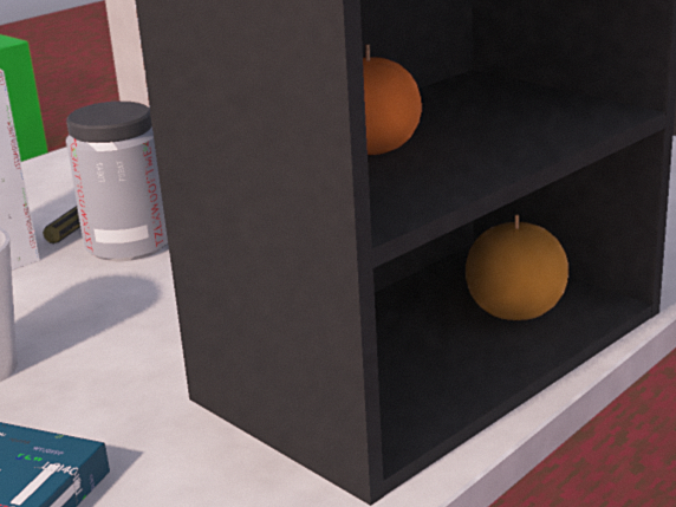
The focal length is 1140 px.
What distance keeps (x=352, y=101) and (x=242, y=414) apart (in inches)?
10.22

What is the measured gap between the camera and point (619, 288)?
85.9 cm

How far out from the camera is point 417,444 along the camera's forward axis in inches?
27.47

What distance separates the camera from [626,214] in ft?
2.726

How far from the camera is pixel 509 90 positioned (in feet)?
2.761

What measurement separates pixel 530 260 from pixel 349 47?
295 mm

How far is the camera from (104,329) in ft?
2.894

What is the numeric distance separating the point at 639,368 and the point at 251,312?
0.307 metres

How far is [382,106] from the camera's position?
69.6cm

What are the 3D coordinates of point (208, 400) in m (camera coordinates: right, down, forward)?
(-0.086, 0.098, 0.763)

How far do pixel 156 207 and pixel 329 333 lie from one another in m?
0.388

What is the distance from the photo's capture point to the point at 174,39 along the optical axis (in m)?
0.651

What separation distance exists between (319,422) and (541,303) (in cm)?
21.3

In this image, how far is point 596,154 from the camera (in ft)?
2.396

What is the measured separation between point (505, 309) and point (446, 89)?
0.570 feet

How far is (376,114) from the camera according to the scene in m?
0.697

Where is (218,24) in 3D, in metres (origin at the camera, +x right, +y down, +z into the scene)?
(-0.064, -0.123, 0.616)

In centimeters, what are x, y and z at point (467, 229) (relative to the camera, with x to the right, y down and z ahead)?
(10.8, -2.0, 94.8)
